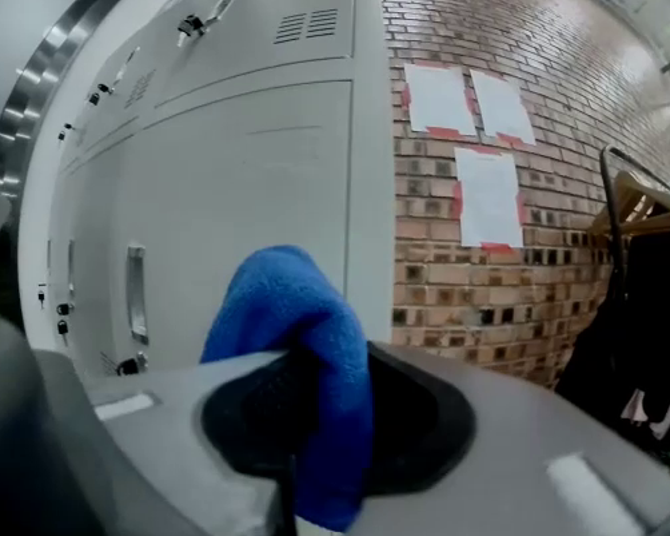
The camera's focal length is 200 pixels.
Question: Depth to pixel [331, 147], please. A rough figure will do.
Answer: 127 mm.

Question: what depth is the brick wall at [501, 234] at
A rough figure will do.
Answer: 474 mm.

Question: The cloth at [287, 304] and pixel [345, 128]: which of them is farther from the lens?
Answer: Pixel [345, 128].

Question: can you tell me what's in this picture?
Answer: a gripper is holding a blue cloth in front of grey lockers, with sheets of paper taped to a brick wall and dark clothes on the right.

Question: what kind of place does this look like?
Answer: a room with lockers

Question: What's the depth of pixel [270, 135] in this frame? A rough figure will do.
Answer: 134 mm.

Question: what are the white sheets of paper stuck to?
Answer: the brick wall

